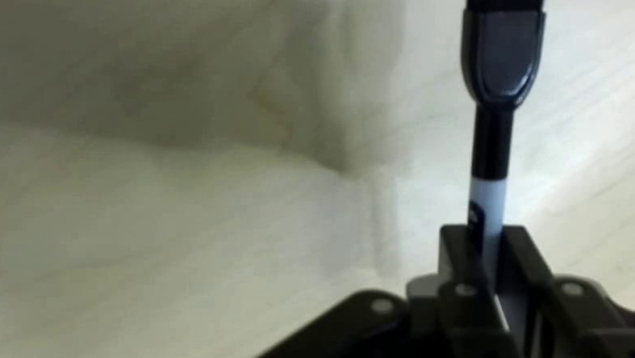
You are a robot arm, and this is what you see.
Hey, which is nearer the camera, pixel (389, 16) or the marker @ (492, 143)? the marker @ (492, 143)
Which one is farther, camera-wise: pixel (582, 286) or pixel (570, 156)? pixel (570, 156)
Quick one: depth of pixel (4, 143)? (in inches) approximately 8.0 inches
If I'm looking through this camera, how far away is pixel (241, 6)? (in inches) approximately 7.8 inches
How much distance separates the camera from pixel (18, 153)? (in inches) approximately 8.0 inches
Guess how far pixel (177, 140) is from the lens. (in inches) approximately 8.2 inches
